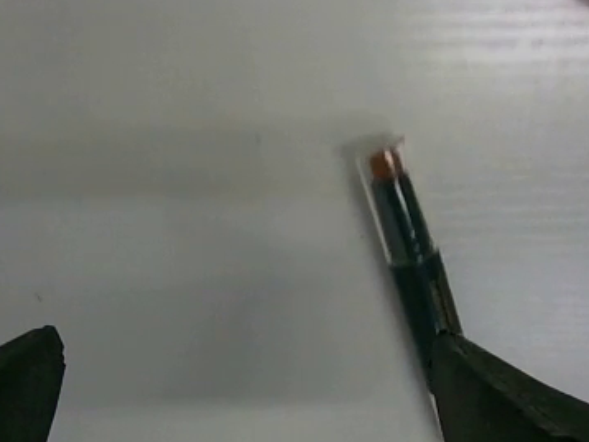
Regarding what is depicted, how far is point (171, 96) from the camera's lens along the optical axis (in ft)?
0.654

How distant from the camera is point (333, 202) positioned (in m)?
0.206

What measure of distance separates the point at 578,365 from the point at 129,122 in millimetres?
169

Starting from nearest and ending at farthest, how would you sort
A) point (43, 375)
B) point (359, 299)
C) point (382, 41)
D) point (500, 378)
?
1. point (500, 378)
2. point (43, 375)
3. point (382, 41)
4. point (359, 299)

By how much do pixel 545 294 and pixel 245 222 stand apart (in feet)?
0.330

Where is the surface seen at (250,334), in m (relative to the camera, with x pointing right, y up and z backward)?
(-0.015, -0.039, -0.220)

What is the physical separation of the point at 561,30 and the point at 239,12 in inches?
3.66

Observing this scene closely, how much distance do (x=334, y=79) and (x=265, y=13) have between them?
0.028 metres

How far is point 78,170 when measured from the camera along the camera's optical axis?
0.207 meters

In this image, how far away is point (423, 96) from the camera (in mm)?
196

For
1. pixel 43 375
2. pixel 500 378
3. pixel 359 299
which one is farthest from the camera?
pixel 359 299

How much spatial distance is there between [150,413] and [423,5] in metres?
0.165

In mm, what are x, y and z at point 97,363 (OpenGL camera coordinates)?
(-71, -51, -226)

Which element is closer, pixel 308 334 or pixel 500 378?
pixel 500 378

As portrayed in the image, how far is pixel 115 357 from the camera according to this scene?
22.5 cm

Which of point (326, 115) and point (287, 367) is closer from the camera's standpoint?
point (326, 115)

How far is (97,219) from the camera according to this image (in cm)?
21.1

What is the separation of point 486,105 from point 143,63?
10.4 cm

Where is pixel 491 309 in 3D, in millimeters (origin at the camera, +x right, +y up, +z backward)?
(65, -30, -214)

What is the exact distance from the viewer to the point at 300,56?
7.67 inches

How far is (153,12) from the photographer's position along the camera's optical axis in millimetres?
193

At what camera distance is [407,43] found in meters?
0.193
